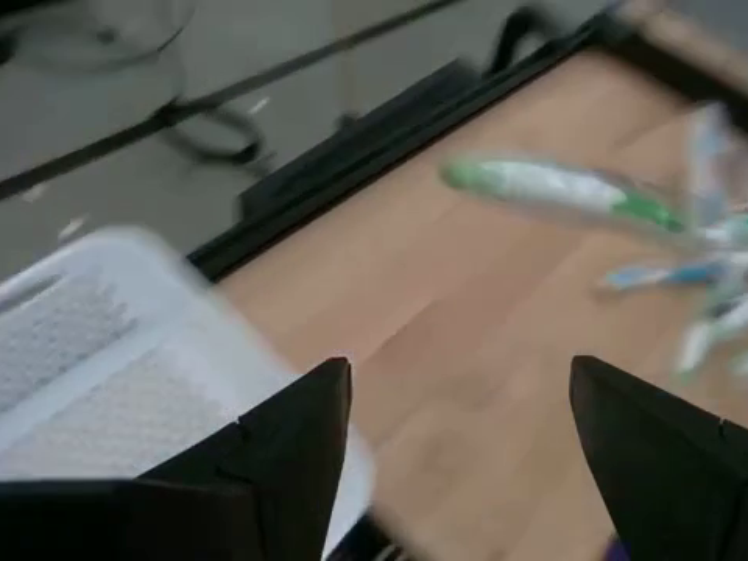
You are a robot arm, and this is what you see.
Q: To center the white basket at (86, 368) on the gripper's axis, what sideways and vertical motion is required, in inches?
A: 7.9 inches left, 3.6 inches down
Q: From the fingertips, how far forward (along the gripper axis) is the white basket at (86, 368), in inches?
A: 6.4 inches
